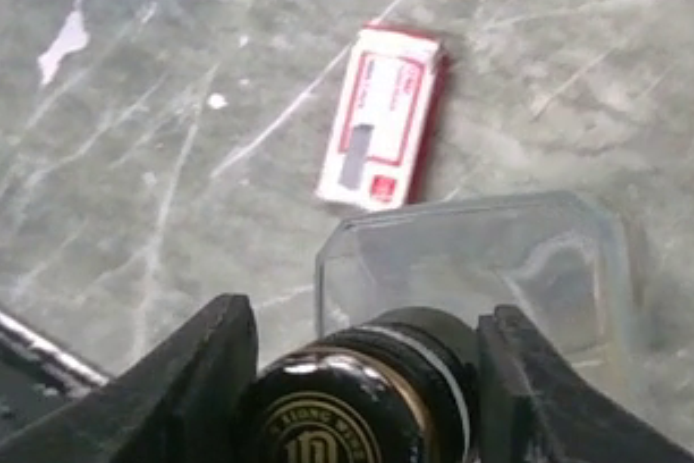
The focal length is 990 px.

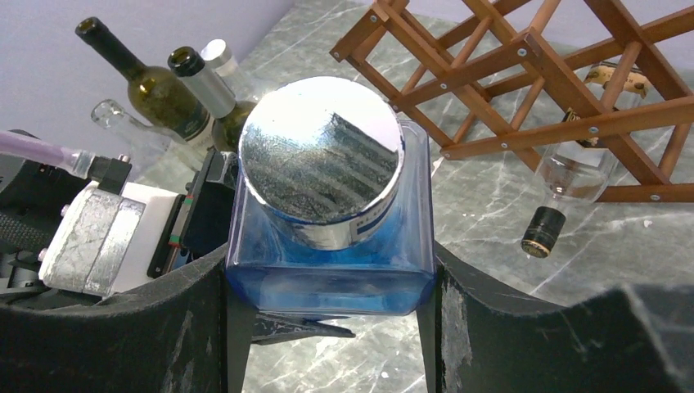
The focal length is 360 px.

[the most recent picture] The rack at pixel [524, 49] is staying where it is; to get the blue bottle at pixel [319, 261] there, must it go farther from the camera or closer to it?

Farther

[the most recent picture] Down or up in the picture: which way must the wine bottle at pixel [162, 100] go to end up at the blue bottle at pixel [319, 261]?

Down

